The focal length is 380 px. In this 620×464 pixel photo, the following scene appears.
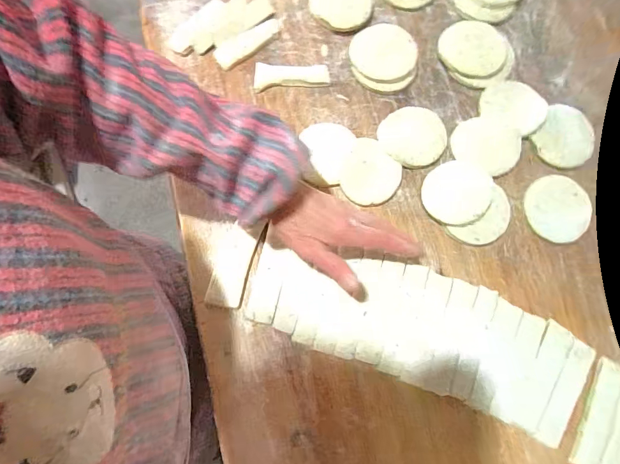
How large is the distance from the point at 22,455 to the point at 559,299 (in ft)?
1.542

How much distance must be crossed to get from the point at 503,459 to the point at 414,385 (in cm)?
11.5

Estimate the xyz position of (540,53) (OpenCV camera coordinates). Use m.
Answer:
(0.298, -0.231, 0.485)

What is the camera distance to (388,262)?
410 millimetres

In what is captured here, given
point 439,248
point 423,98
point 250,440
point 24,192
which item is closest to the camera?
point 24,192

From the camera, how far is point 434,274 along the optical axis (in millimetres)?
410

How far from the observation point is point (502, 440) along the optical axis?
384 mm

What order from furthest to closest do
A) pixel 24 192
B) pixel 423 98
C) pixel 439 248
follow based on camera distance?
pixel 423 98 > pixel 439 248 > pixel 24 192

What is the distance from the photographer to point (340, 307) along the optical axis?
398 millimetres

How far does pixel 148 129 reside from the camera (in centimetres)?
27.8

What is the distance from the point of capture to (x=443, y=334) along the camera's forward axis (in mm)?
397

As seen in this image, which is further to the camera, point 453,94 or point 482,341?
point 453,94

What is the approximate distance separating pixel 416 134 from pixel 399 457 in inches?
13.72

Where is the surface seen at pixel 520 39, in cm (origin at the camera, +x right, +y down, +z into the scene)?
(27.5, -25.2, 49.1)

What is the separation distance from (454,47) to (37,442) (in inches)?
20.53

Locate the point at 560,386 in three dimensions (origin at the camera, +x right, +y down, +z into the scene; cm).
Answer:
(25.8, 15.9, 38.6)

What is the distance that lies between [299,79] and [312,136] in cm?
8.3

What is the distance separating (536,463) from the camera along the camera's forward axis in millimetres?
379

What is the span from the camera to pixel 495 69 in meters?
0.459

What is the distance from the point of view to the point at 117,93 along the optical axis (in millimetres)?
263

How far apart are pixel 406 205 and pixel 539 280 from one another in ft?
0.551

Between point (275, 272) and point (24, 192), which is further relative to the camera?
point (275, 272)

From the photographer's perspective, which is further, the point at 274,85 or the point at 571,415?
the point at 274,85
